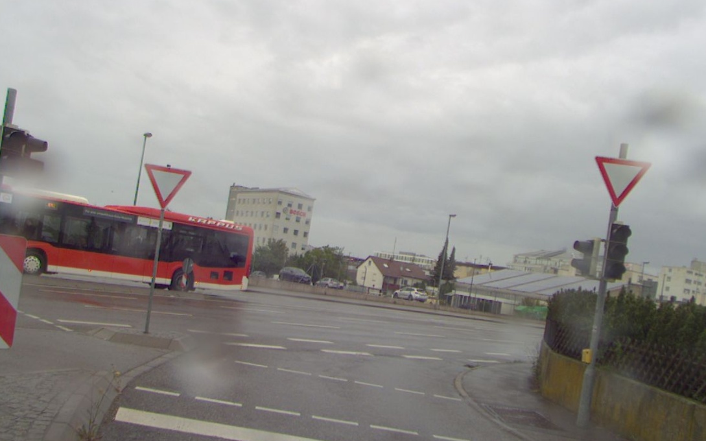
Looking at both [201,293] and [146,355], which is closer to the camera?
[146,355]

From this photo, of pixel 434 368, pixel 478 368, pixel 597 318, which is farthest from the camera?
pixel 478 368

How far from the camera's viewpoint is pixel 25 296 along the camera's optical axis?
4209 mm

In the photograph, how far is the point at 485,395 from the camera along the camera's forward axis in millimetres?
12018

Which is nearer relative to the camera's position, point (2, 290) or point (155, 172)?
point (2, 290)

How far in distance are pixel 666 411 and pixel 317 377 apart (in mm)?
5185

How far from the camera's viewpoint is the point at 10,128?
7979mm

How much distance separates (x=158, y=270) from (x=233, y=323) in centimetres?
896

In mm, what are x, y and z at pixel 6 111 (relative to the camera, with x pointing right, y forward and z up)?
(-4482, 8171, 1346)

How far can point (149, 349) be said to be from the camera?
10.5 m

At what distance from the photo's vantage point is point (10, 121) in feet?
26.8

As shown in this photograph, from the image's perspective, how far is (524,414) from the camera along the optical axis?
1045 centimetres

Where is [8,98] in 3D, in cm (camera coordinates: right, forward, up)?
(-444, 815, 150)

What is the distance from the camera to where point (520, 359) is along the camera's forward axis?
21010mm

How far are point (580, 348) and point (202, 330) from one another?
820 centimetres

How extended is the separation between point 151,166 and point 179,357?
332 cm

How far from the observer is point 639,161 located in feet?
33.1

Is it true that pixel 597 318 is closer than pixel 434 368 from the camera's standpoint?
Yes

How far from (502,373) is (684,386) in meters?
8.38

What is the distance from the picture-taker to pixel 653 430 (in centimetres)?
872

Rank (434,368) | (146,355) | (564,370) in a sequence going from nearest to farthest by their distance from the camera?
(146,355)
(564,370)
(434,368)

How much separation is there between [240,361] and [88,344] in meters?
2.59

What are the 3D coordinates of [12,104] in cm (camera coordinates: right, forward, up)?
(-443, 822, 145)
